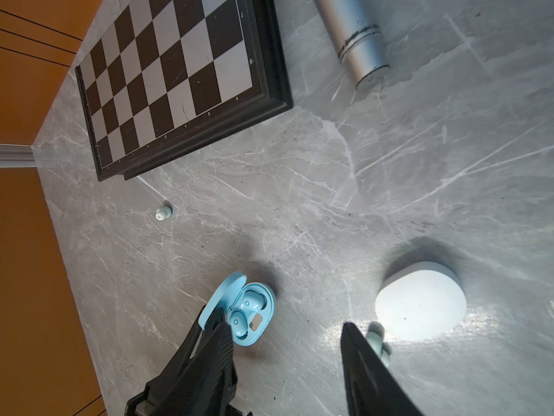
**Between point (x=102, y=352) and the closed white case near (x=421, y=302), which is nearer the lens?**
Closer: the closed white case near (x=421, y=302)

